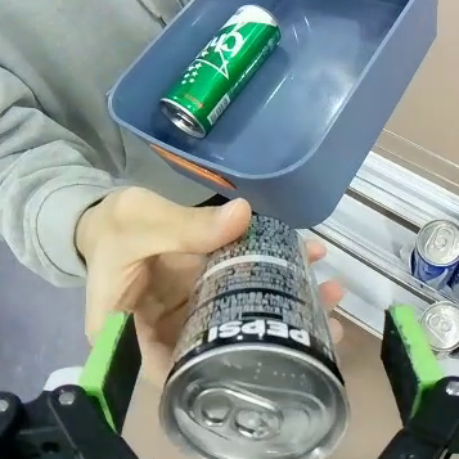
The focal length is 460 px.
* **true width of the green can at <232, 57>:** 5 centimetres
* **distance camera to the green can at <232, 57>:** 40 centimetres
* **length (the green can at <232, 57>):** 14 centimetres
